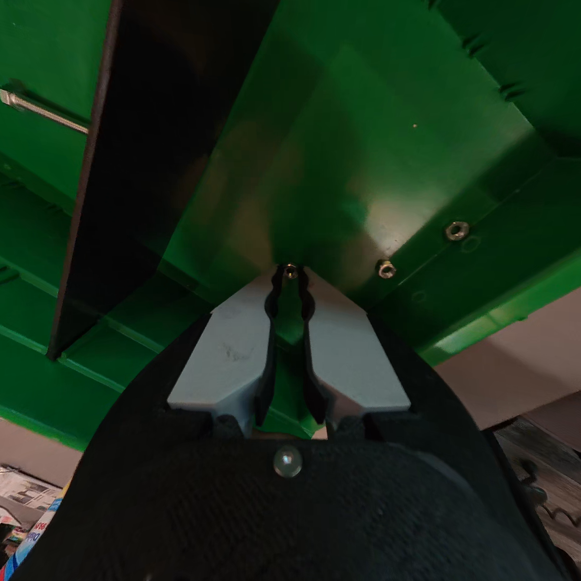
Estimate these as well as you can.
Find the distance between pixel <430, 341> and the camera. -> 11.4 centimeters
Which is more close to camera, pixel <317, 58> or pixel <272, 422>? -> pixel <317, 58>
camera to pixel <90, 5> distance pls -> 10.4 centimeters
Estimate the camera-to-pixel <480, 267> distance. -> 11.3 centimeters
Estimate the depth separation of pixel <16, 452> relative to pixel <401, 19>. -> 33.6 centimeters
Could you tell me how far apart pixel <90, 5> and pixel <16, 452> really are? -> 65.5 centimeters
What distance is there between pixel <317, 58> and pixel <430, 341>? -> 13.4 centimeters
